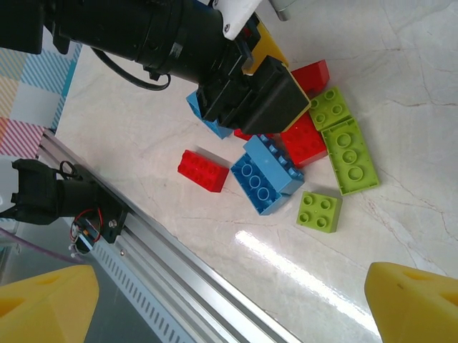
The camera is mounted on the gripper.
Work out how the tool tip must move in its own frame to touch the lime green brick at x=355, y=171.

Using the gripper's own axes, the move from the fingertips to the lime green brick at x=355, y=171 is 11.1 centimeters to the right, 3.5 centimeters down and 15.3 centimeters forward.

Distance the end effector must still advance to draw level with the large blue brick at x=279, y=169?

Close to 17.1 centimeters.

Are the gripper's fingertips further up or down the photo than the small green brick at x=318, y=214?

The gripper's fingertips are further down in the photo.

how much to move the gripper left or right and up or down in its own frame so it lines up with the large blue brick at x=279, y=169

Aligning the claw with the large blue brick at x=279, y=169 in the gripper's own frame takes 4.8 centimeters to the right and 4.2 centimeters down.

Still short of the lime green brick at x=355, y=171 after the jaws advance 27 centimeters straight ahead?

No.

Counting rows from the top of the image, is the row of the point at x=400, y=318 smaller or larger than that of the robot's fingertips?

The row number is larger for the point at x=400, y=318.

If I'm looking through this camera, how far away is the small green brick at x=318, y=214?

25.0 centimeters, roughly.

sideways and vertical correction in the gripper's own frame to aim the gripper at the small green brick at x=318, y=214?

Go 8.1 centimeters to the right and 7.1 centimeters down.

